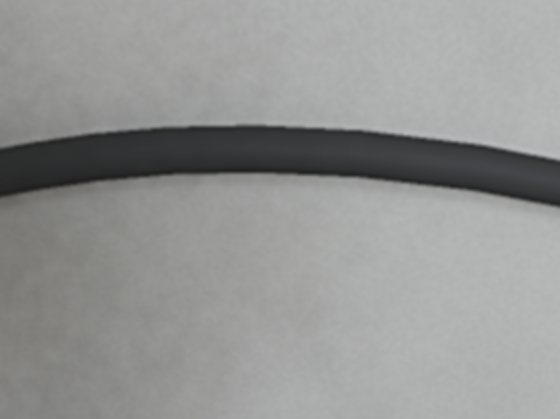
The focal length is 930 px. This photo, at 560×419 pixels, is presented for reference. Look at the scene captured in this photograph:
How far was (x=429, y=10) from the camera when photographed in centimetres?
12.7

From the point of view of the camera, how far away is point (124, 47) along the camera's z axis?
133mm

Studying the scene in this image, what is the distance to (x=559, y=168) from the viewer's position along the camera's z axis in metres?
0.127

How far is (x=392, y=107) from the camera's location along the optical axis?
0.432 feet

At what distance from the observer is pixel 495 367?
0.143 metres

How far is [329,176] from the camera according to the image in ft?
0.431
